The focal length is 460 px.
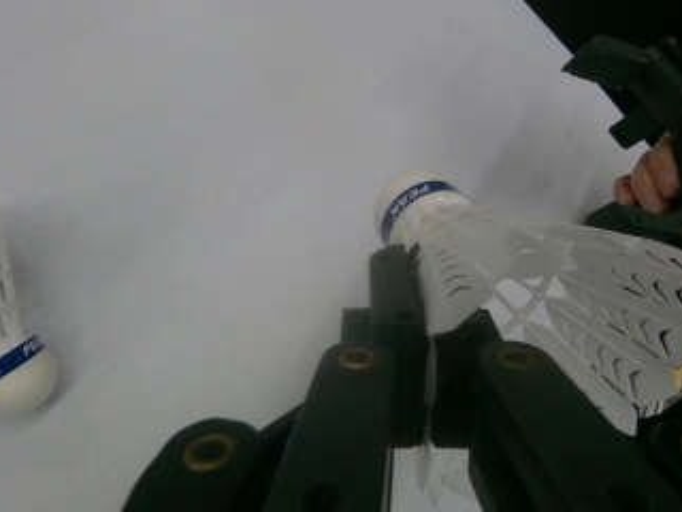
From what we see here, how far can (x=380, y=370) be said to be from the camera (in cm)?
7.0

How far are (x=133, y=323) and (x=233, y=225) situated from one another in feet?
0.21

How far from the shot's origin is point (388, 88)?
30.3cm

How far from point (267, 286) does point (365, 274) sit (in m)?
0.06

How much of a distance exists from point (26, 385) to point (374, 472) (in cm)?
16.0

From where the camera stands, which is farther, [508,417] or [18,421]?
[18,421]

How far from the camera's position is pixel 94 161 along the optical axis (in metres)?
0.21

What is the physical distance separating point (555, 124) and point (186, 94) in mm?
285

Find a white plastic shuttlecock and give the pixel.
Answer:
(540,282)

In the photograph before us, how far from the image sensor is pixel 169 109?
23.6 centimetres

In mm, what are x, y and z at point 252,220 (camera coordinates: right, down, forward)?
(-45, -18, 237)

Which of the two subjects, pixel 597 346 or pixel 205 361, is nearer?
pixel 597 346

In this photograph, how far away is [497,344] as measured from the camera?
75 millimetres

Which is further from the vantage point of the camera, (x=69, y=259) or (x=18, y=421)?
(x=69, y=259)

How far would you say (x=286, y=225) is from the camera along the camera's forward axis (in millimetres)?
244

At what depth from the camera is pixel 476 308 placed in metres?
0.08

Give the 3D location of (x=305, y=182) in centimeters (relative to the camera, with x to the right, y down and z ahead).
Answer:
(-1.9, -4.1, 25.6)

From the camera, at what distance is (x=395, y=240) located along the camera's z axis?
150mm
